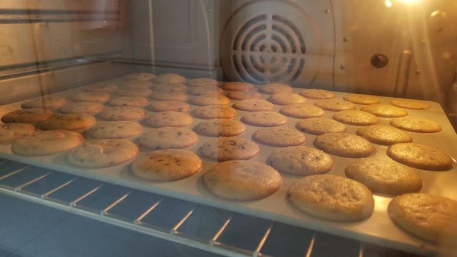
The maximum extent of the pale cookie seen at (x=332, y=198) is roughly 49mm.
